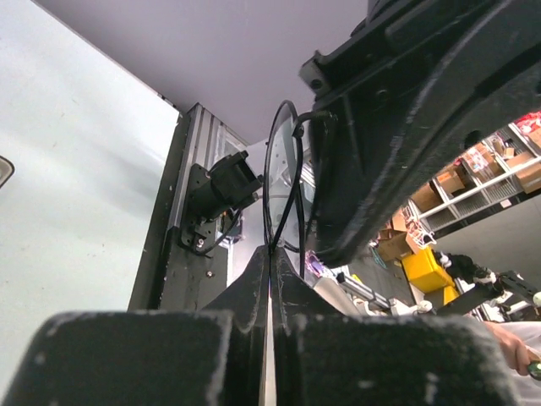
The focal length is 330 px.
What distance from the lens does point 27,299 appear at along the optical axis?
0.347m

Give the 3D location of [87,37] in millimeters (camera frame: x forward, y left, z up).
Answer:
(670, 381, 344)

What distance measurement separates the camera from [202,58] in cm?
72.4

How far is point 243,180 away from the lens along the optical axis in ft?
1.745

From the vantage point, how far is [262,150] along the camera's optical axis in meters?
0.521

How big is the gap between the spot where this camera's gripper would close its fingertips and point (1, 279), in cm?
34.2

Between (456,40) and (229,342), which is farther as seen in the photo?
(456,40)

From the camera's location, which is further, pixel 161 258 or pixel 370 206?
pixel 161 258

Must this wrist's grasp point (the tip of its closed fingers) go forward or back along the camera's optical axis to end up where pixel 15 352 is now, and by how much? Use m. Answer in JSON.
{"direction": "forward", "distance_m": 0.169}

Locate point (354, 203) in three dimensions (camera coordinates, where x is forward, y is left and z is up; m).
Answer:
(0.133, -0.033, 0.001)

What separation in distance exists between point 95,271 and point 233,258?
259 millimetres

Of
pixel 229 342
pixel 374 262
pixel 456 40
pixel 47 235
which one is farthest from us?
pixel 374 262

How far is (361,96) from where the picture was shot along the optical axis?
0.498 feet

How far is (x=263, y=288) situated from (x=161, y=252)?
0.459 m

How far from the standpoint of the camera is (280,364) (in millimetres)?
55

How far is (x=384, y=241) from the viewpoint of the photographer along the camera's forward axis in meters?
3.818

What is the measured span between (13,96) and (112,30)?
11.87 inches

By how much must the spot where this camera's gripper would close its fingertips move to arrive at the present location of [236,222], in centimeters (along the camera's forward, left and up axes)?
(52.3, 7.4, -1.7)

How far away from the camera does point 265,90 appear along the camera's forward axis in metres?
0.789

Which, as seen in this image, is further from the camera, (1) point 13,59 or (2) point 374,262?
(2) point 374,262

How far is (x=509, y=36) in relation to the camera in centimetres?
12.5

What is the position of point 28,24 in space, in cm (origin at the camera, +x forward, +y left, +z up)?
(53.1, 39.8, 29.3)

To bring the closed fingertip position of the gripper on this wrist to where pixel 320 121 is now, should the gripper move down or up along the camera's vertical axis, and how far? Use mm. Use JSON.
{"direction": "up", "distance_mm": 59}

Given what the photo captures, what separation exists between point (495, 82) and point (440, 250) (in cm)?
468.3

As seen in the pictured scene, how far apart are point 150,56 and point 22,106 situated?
0.329 metres

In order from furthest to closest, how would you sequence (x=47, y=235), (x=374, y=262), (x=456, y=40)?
(x=374, y=262)
(x=47, y=235)
(x=456, y=40)

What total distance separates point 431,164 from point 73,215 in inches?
17.41
